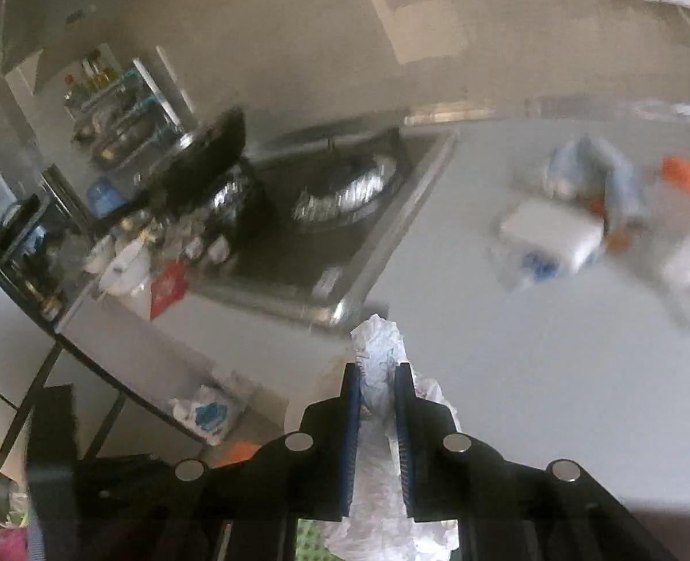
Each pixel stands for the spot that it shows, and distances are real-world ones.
the spot at pixel (521, 244) ↔ the spot at pixel (396, 335) distance ... 27 centimeters
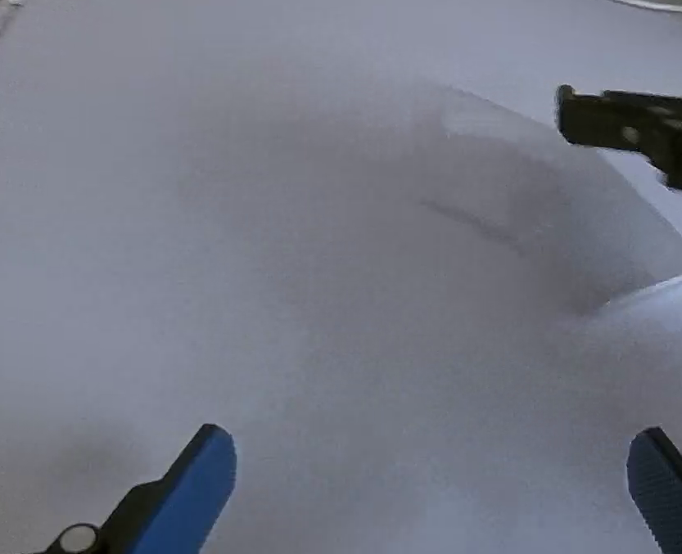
the spot at pixel (6, 428) ↔ the spot at pixel (592, 441) distance ... 21 centimeters
